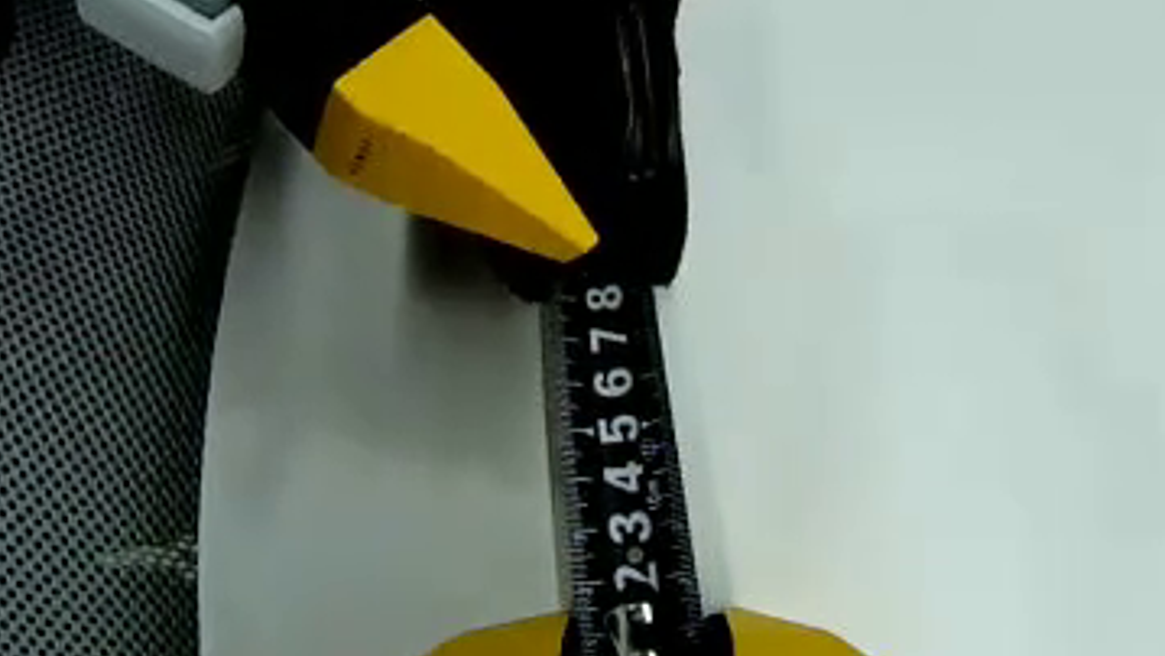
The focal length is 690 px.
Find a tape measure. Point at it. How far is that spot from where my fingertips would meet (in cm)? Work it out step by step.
Where the fingertips would meet: pixel (665, 585), depth ≈ 12.5 cm
Tape measure: pixel (634, 608), depth ≈ 10.8 cm
Ahead = object depth − fingertip depth = 10.8 − 12.5 = -1.7 cm
Right of the fingertips ≈ -0.6 cm
Down from the fingertips ≈ -0.4 cm
Distance = √(ahead² + right² + down²) = √((-1.7)² + (-0.6)² + (-0.4)²) = 1.8 cm
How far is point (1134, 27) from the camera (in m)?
0.193
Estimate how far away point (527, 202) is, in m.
0.109
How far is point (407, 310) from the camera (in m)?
0.163
